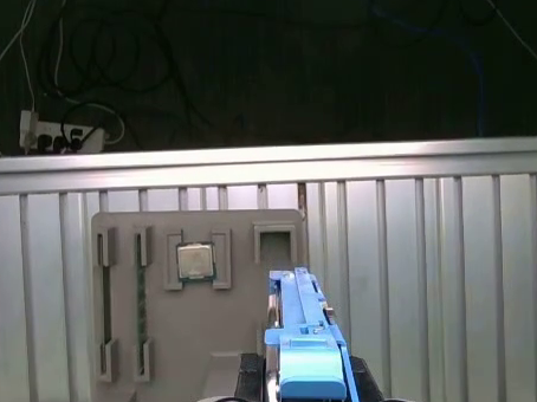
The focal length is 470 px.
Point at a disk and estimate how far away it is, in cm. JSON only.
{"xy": [301, 318], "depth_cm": 16.3}
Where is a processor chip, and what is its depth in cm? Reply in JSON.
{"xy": [192, 260], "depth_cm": 44.7}
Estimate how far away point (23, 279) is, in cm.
46.1
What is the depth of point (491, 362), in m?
0.475
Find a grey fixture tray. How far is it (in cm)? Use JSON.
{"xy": [192, 296], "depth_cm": 45.7}
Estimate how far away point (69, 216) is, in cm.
46.2
